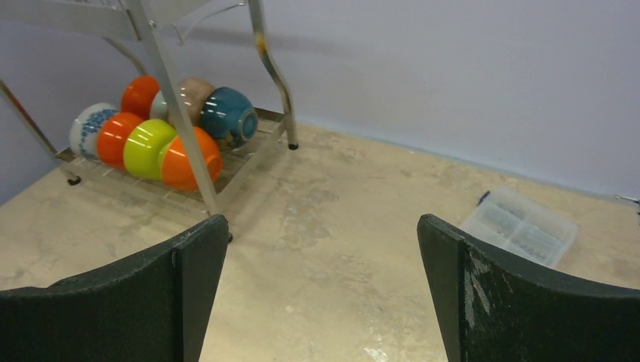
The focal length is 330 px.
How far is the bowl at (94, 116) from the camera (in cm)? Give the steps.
True size ~ 10.5 cm
Edge pixels: (80, 155), (101, 102)
Apparent size = sqrt((101 - 80)**2 + (155 - 102)**2) = 57 px
Distance = focal length * true size / apparent size = 330 * 10.5 / 57 = 60.8 cm
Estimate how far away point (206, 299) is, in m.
0.123
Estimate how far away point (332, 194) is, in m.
0.627
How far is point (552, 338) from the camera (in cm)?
6.3
